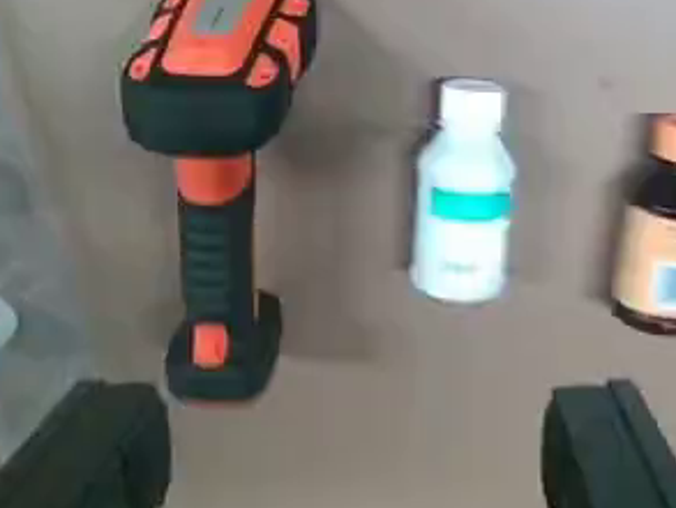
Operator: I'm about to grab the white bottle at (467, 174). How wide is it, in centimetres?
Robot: About 4.3 cm across.
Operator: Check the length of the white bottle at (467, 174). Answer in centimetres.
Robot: Probably 10.3 cm.
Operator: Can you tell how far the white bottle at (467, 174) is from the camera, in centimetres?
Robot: The white bottle at (467, 174) sits about 40.6 cm away.
